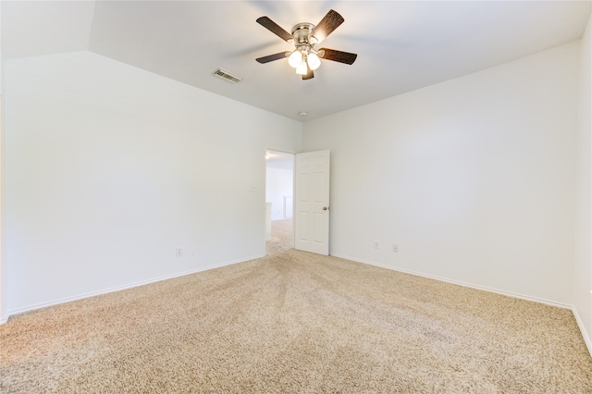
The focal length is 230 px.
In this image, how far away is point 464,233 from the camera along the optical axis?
3045 mm

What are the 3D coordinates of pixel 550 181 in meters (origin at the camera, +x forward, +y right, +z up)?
(2.51, 2.75, 0.16)

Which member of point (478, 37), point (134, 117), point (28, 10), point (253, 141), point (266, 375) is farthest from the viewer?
point (253, 141)

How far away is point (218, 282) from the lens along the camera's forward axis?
309 cm

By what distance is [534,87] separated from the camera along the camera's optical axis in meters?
2.59

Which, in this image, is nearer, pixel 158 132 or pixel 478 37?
pixel 478 37

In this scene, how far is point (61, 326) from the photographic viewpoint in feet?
6.68

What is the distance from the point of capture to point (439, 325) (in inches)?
83.9

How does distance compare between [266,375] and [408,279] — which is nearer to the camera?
[266,375]

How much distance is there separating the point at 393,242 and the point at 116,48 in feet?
14.4

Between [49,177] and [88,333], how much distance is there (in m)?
1.64

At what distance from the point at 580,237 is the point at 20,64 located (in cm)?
559

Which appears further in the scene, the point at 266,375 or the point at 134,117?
the point at 134,117

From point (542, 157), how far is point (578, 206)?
60 centimetres

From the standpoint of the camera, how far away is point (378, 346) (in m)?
1.83

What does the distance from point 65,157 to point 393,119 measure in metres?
4.29

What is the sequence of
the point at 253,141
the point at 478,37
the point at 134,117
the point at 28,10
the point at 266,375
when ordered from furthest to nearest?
1. the point at 253,141
2. the point at 134,117
3. the point at 478,37
4. the point at 28,10
5. the point at 266,375

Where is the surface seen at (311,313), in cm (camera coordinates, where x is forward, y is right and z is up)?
(230, 15, -116)

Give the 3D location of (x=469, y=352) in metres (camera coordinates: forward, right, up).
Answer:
(1.76, 1.31, -1.18)

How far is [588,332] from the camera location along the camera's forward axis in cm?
183

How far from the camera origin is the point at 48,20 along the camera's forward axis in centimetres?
200

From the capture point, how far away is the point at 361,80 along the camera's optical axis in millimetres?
3150

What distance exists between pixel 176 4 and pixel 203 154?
1955mm
